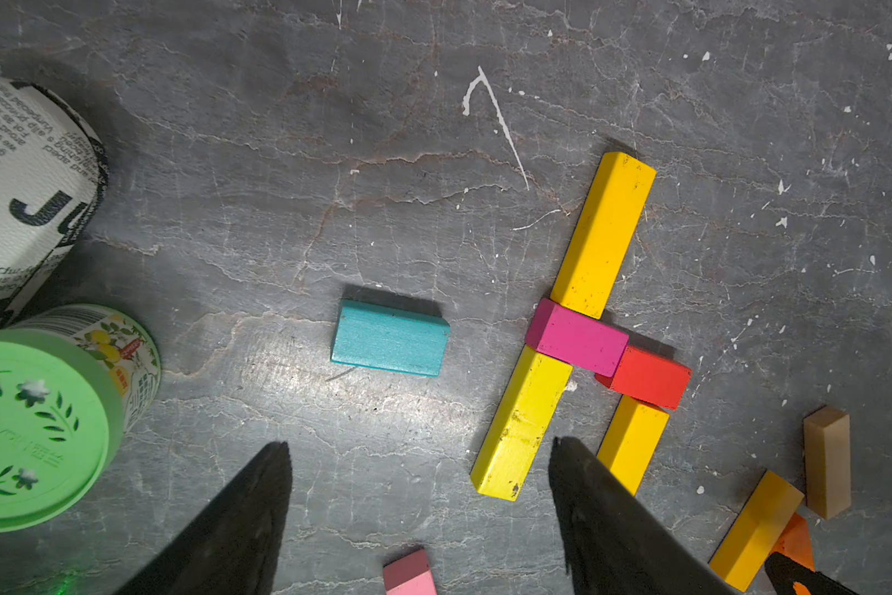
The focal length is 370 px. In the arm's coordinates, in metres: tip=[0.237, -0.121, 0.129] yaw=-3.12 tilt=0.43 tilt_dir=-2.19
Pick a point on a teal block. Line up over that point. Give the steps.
Teal block: pixel (384, 337)
Going straight down, the gripper lands at: (369, 334)
Error right in the picture ~ 0.008 m
Error up in the picture ~ -0.003 m
Picture right, in the arm's axes = (cos(yaw), sin(yaw)) = (cos(-3.12), sin(-3.12)) = (-1.000, -0.022)
Picture up, in the arm's axes = (-sin(yaw), cos(yaw)) = (0.022, -1.000)
Move = error right * picture right + error up * picture up = 0.008 * (-1.000, -0.022) + (-0.003) * (0.022, -1.000) = (-0.008, 0.003) m
Target = tip + move = (0.237, -0.121) + (-0.008, 0.003) = (0.229, -0.118) m
Distance to move = sqrt((-0.008)**2 + 0.003**2) = 0.009 m
Lined up already (within 0.02 m)? 0.009 < 0.02, so yes
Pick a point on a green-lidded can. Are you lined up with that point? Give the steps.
Green-lidded can: pixel (15, 409)
Going straight down, the gripper lands at: (369, 334)
Error right in the picture ~ -0.129 m
Error up in the picture ~ -0.004 m
Picture right, in the arm's axes = (cos(yaw), sin(yaw)) = (cos(-3.12), sin(-3.12)) = (-1.000, -0.022)
Picture up, in the arm's axes = (-sin(yaw), cos(yaw)) = (0.022, -1.000)
Move = error right * picture right + error up * picture up = -0.129 * (-1.000, -0.022) + (-0.004) * (0.022, -1.000) = (0.129, 0.007) m
Target = tip + move = (0.237, -0.121) + (0.129, 0.007) = (0.366, -0.114) m
Distance to move = sqrt(0.129**2 + 0.007**2) = 0.129 m
Lined up (within 0.02 m)? 0.129 >= 0.02, so no
